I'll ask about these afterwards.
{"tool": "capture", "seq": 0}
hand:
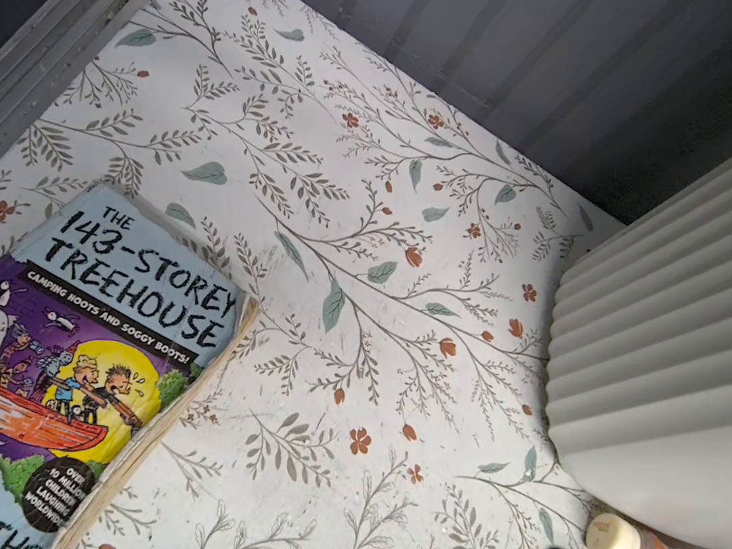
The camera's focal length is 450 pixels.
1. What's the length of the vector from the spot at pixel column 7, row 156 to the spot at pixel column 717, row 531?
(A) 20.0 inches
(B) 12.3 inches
A
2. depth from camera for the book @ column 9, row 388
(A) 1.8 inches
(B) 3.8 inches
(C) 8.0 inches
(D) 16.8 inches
C
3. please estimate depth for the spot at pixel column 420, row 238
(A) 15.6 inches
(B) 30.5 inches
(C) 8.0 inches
A
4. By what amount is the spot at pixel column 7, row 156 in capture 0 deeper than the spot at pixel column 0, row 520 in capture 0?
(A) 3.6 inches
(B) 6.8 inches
A
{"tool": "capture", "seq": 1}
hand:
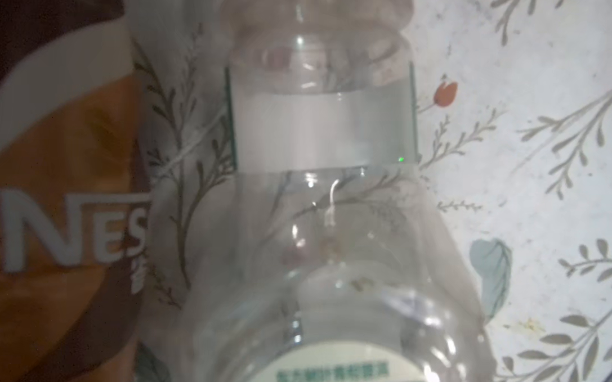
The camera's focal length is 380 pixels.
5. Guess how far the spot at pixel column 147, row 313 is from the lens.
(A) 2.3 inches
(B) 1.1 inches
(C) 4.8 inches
C
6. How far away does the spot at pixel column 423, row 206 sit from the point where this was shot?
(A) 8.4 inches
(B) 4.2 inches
B
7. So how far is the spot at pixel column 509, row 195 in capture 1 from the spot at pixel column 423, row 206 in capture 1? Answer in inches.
1.1 inches
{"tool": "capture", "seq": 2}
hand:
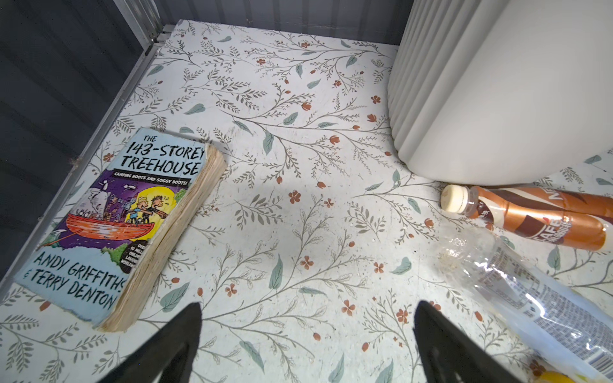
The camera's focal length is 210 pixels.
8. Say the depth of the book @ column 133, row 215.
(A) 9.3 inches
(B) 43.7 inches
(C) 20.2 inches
A
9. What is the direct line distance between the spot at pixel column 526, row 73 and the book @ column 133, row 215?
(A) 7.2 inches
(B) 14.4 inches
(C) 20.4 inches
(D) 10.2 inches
B
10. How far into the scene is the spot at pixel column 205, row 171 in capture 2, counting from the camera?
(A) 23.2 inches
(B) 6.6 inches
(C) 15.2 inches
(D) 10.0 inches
D
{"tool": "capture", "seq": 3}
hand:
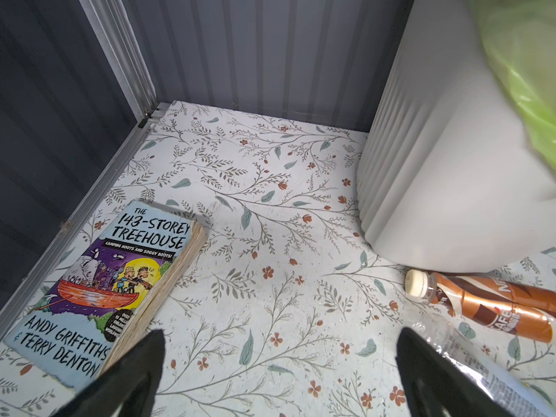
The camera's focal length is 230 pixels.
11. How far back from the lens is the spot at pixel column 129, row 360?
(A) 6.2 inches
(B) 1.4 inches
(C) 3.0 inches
C
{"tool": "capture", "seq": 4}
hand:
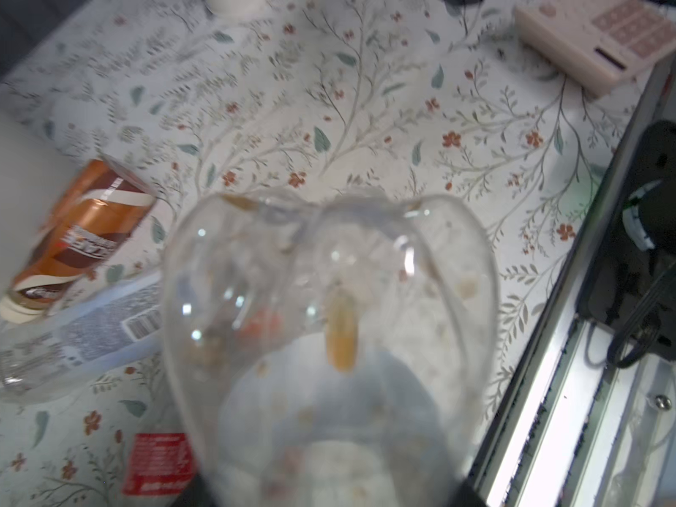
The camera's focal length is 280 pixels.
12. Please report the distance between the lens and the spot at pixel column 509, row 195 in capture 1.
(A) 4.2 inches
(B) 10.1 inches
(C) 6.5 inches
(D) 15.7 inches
A
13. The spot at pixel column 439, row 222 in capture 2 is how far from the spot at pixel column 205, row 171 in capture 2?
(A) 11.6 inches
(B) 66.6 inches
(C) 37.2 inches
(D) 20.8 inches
A
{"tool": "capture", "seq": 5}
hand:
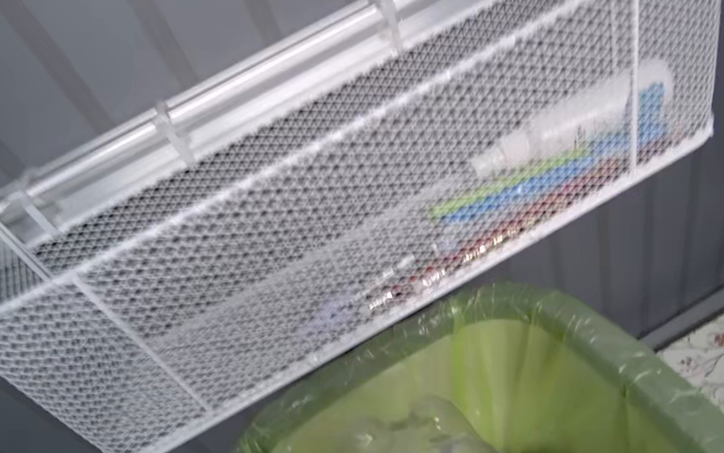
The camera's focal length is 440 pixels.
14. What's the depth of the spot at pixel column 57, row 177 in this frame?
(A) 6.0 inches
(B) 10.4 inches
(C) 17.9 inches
B
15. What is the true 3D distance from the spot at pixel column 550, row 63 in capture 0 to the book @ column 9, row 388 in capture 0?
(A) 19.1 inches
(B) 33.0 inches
A
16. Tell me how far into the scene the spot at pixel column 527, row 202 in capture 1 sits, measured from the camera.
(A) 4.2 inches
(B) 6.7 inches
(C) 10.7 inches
A
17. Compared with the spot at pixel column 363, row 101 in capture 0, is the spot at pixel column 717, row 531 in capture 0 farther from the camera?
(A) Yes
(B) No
B
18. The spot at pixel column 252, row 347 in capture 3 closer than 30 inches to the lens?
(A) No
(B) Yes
B
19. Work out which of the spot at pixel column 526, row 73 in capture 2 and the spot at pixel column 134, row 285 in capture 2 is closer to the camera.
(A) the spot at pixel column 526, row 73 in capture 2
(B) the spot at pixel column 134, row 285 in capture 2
A
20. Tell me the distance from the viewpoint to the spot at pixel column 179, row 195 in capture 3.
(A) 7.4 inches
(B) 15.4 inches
B
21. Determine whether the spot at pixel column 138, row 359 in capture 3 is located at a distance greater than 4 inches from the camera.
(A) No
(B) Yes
A
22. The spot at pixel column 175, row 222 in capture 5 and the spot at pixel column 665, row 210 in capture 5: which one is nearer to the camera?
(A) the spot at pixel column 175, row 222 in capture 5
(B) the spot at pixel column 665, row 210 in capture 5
A
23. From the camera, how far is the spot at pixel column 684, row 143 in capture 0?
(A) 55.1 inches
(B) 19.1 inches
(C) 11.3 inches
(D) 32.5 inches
B
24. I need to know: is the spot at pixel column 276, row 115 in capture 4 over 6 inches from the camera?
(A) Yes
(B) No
A
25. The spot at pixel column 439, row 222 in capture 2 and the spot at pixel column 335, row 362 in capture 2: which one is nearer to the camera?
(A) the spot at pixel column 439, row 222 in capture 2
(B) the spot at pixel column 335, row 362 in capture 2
B
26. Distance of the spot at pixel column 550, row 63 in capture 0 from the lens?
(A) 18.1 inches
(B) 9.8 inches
A
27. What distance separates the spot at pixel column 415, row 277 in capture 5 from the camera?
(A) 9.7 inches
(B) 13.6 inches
A
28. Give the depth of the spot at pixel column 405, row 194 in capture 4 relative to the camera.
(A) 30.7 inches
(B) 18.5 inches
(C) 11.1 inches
C
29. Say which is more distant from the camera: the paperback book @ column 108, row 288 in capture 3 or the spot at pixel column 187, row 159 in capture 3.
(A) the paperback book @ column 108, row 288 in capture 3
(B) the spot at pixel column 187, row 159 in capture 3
B
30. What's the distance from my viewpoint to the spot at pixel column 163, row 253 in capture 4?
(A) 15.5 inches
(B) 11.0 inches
B
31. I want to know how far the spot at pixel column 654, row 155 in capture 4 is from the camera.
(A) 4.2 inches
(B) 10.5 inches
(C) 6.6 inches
B
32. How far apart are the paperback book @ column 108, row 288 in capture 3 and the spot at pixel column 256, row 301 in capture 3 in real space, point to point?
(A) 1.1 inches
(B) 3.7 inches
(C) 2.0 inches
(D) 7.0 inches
D
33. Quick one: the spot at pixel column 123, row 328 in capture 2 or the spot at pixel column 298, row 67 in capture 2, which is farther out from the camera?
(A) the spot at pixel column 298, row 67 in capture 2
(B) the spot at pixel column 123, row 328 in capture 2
A
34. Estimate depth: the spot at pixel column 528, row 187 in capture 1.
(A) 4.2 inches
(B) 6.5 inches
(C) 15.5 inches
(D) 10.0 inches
A
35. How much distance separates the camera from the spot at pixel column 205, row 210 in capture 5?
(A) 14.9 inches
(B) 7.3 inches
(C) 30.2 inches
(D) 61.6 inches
B
